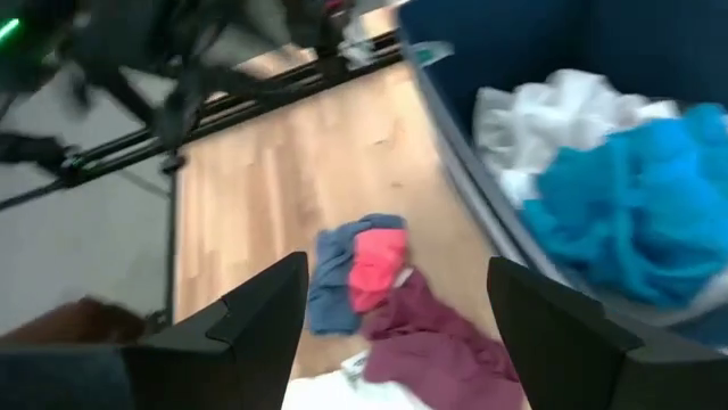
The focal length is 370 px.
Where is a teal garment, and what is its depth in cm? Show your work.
Pixel: (626, 218)
Endpoints: (625, 131), (625, 294)
Apparent span = 294 − 131 = 163 px
Real span ≈ 12.5 cm
Distance from the camera = focal length × real span / apparent span = 370 × 12.5 / 163 = 28.4 cm
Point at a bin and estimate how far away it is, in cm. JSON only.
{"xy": [648, 41], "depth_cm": 40.7}
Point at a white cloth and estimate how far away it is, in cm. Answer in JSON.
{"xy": [337, 391], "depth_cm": 46.5}
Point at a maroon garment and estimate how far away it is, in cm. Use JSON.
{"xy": [433, 354], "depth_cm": 42.2}
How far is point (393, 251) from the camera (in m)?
0.50
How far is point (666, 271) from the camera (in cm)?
26.4
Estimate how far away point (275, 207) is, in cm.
63.8
